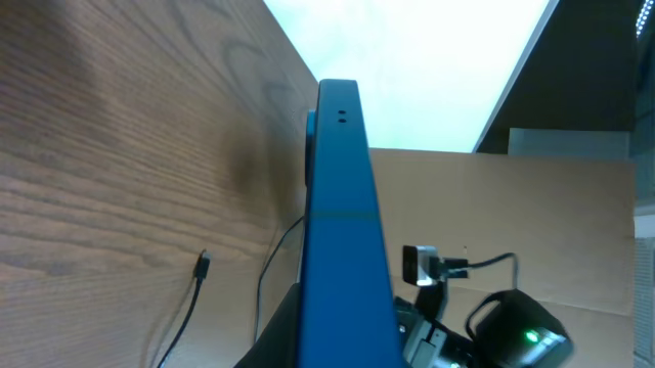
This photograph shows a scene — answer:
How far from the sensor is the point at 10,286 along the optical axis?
0.664 ft

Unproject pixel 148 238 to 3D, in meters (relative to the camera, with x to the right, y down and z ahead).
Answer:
(-0.165, 0.049, 0.301)

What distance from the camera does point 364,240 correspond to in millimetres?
77

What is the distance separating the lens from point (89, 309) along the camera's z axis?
0.826 feet

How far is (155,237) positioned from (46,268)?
9.2 cm

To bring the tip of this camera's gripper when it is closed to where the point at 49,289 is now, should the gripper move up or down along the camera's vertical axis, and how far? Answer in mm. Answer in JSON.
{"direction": "down", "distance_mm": 38}

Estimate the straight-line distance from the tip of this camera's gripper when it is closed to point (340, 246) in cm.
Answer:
2.9

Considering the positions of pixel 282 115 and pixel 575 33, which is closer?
pixel 282 115

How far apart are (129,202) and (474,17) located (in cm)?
46.2

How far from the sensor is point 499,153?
109.5cm

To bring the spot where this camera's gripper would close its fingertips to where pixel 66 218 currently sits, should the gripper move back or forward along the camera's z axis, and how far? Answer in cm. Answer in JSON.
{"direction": "forward", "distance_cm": 13.3}

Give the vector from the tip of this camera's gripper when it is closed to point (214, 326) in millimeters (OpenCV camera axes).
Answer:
(-22, -5, -29)

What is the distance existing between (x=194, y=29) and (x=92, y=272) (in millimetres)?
241

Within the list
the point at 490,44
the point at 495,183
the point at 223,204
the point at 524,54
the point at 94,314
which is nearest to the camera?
the point at 94,314

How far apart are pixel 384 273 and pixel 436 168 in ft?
3.414

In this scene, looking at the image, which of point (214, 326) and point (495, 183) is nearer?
point (214, 326)

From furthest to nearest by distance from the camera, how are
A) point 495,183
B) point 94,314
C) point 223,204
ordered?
point 495,183 → point 223,204 → point 94,314

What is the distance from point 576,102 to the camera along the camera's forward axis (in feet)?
3.151

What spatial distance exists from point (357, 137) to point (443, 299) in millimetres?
302

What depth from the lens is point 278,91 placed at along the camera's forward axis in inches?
20.38

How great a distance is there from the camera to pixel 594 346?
836mm

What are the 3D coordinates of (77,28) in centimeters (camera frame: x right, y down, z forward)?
(-17.2, -10.6, 22.3)

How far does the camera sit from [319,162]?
97 mm

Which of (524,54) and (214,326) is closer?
(214,326)

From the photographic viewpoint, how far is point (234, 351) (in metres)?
0.082

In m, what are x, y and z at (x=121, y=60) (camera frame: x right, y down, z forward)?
(-0.163, -0.097, 0.257)

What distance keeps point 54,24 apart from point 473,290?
3.370 feet
